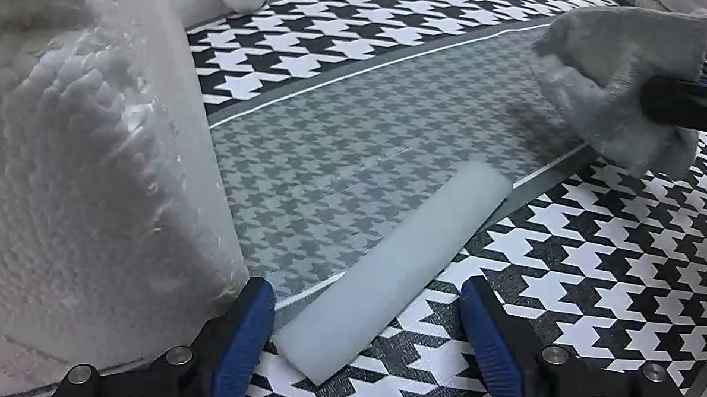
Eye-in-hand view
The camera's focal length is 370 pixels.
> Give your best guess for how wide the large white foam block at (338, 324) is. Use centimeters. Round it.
about 2 cm
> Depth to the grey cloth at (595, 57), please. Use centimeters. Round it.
about 13 cm
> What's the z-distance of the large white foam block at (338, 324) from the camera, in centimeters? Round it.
about 11 cm
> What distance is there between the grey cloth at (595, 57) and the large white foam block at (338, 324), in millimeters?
about 148 mm
